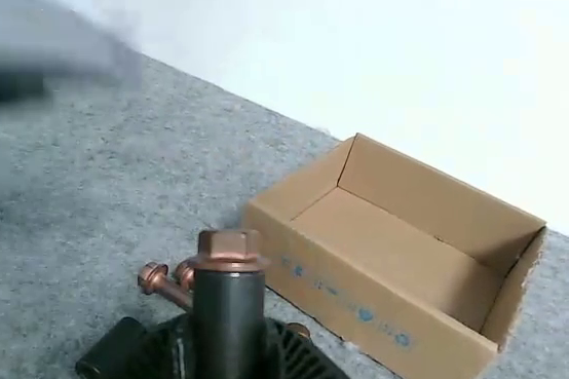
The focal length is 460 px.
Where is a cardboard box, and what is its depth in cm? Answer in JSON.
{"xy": [410, 262], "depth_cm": 33.6}
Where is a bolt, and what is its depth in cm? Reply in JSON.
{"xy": [152, 277], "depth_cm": 26.3}
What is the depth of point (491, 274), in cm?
34.2
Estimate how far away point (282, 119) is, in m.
0.487
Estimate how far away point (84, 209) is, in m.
0.316
